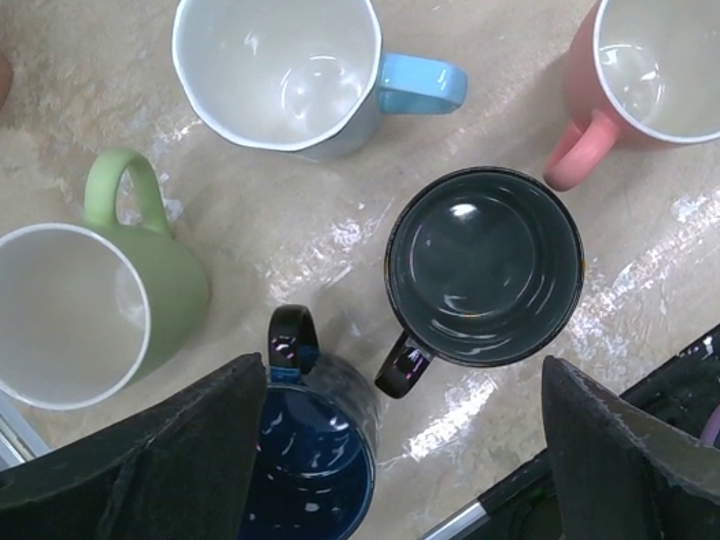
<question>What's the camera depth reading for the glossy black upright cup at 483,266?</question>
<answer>around 30.5 cm</answer>
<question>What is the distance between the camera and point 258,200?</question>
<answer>around 35.8 cm</answer>
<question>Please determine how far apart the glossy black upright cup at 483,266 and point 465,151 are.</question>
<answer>around 7.7 cm</answer>
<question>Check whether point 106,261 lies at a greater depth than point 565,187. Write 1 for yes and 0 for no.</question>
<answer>1</answer>
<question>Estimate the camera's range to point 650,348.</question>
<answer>around 33.7 cm</answer>
